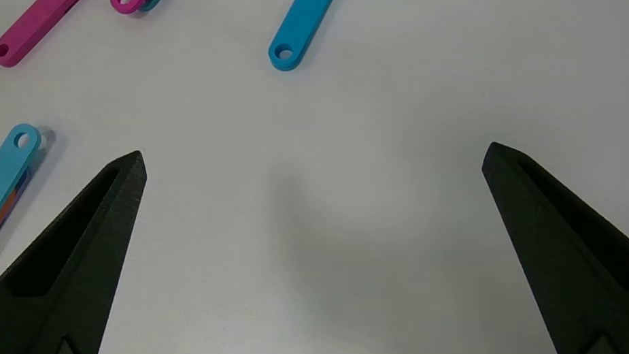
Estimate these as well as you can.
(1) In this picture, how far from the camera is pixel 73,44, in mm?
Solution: 265 mm
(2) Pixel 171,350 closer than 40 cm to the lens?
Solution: yep
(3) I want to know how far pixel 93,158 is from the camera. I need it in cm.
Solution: 24 cm
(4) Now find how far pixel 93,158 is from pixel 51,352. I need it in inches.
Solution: 8 in
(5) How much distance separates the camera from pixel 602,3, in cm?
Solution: 24 cm
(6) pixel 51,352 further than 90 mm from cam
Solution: nope
